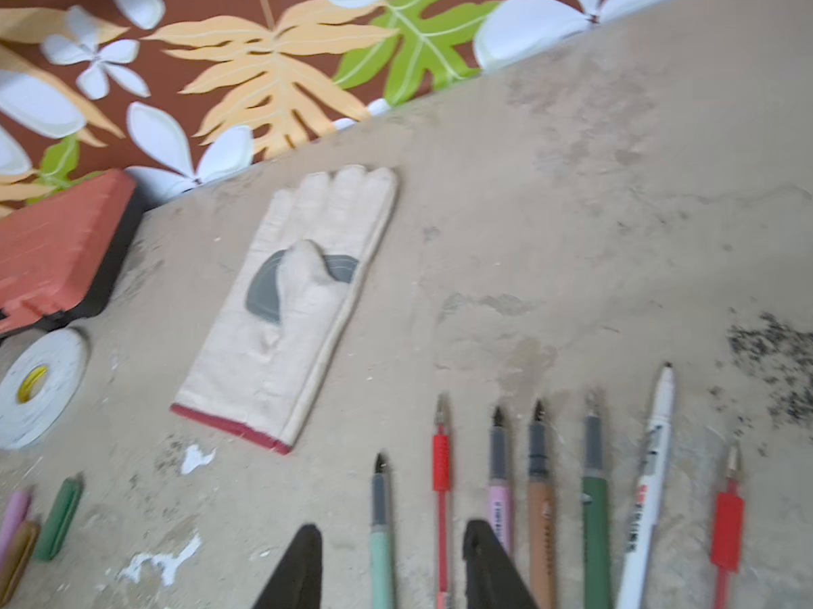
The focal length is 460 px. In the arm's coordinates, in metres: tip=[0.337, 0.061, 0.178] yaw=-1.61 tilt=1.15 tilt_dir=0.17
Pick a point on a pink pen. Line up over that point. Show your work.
Pink pen: pixel (498, 495)
Spot straight below the gripper: (528, 604)
Error right in the picture: about -0.006 m
Error up in the picture: about 0.046 m
Picture right, in the arm's axes = (cos(yaw), sin(yaw)) = (cos(-1.61), sin(-1.61)) = (-0.039, -0.999)
Picture up, in the arm's axes = (-sin(yaw), cos(yaw)) = (0.999, -0.039)
Move = error right * picture right + error up * picture up = -0.006 * (-0.039, -0.999) + 0.046 * (0.999, -0.039) = (0.046, 0.004) m
Goal = tip + move = (0.337, 0.061) + (0.046, 0.004) = (0.383, 0.065) m
Distance to move = sqrt(0.046^2 + 0.004^2) = 0.046 m
Already lined up (within 0.02 m)? 0.046 >= 0.02, so no
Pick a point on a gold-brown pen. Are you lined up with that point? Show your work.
Gold-brown pen: pixel (542, 516)
Spot straight below the gripper: (528, 604)
Error right in the picture: about 0.015 m
Error up in the picture: about 0.034 m
Picture right, in the arm's axes = (cos(yaw), sin(yaw)) = (cos(-1.61), sin(-1.61)) = (-0.039, -0.999)
Picture up, in the arm's axes = (-sin(yaw), cos(yaw)) = (0.999, -0.039)
Move = error right * picture right + error up * picture up = 0.015 * (-0.039, -0.999) + 0.034 * (0.999, -0.039) = (0.033, -0.016) m
Goal = tip + move = (0.337, 0.061) + (0.033, -0.016) = (0.370, 0.045) m
Distance to move = sqrt(0.033^2 + (-0.016)^2) = 0.037 m
Lined up (within 0.02 m)? 0.037 >= 0.02, so no
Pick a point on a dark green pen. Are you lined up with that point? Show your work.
Dark green pen: pixel (597, 559)
Spot straight below the gripper: (528, 604)
Error right in the picture: about 0.035 m
Error up in the picture: about 0.015 m
Picture right, in the arm's axes = (cos(yaw), sin(yaw)) = (cos(-1.61), sin(-1.61)) = (-0.039, -0.999)
Picture up, in the arm's axes = (-sin(yaw), cos(yaw)) = (0.999, -0.039)
Move = error right * picture right + error up * picture up = 0.035 * (-0.039, -0.999) + 0.015 * (0.999, -0.039) = (0.014, -0.036) m
Goal = tip + move = (0.337, 0.061) + (0.014, -0.036) = (0.351, 0.025) m
Distance to move = sqrt(0.014^2 + (-0.036)^2) = 0.039 m
Lined up (within 0.02 m)? 0.039 >= 0.02, so no
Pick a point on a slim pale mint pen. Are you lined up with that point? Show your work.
Slim pale mint pen: pixel (385, 587)
Spot straight below the gripper: (528, 604)
Error right in the picture: about -0.072 m
Error up in the picture: about 0.009 m
Picture right, in the arm's axes = (cos(yaw), sin(yaw)) = (cos(-1.61), sin(-1.61)) = (-0.039, -0.999)
Picture up, in the arm's axes = (-sin(yaw), cos(yaw)) = (0.999, -0.039)
Move = error right * picture right + error up * picture up = -0.072 * (-0.039, -0.999) + 0.009 * (0.999, -0.039) = (0.012, 0.072) m
Goal = tip + move = (0.337, 0.061) + (0.012, 0.072) = (0.349, 0.133) m
Distance to move = sqrt(0.012^2 + 0.072^2) = 0.073 m
Lined up (within 0.02 m)? 0.073 >= 0.02, so no
